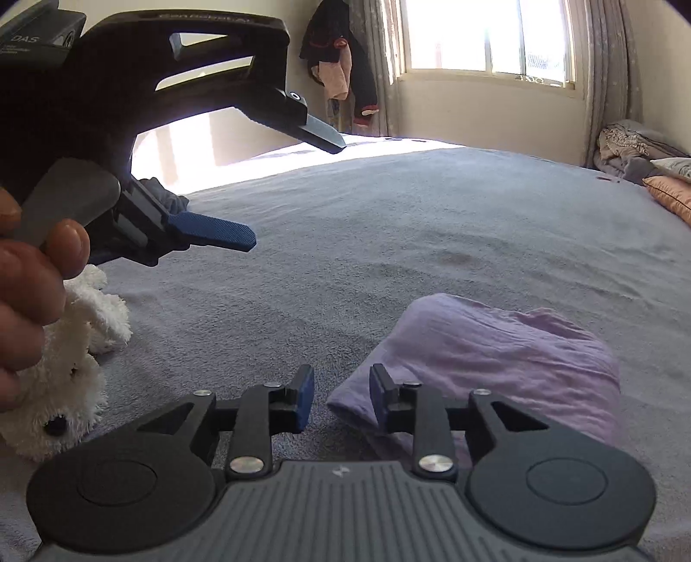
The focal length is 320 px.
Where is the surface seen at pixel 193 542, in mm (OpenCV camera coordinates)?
(-23, 39, 34)

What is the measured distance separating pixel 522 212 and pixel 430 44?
2.376 meters

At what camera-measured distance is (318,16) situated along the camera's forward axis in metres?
1.733

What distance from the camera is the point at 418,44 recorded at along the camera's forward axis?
78.38 inches

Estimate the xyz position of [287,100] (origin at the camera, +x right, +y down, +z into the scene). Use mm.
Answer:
(-22, -79, 115)

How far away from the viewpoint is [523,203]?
1.857ft

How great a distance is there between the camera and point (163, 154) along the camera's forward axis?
1389mm

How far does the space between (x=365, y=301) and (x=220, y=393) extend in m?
0.157

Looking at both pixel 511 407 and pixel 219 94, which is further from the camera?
pixel 219 94

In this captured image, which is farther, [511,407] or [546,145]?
[546,145]

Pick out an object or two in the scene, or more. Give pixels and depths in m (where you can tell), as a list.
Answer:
- white plush dog (64, 367)
- grey bedspread (388, 225): 0.471 m
- lilac garment (497, 359): 0.196 m

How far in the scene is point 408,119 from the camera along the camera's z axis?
2.290 meters

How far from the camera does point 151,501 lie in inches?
1.60

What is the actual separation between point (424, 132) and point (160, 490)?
268.4cm

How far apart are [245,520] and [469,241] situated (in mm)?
424

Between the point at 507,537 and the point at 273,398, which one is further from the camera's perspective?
the point at 273,398

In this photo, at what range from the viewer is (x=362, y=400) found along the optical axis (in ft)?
0.524

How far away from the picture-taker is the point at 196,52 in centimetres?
8.7
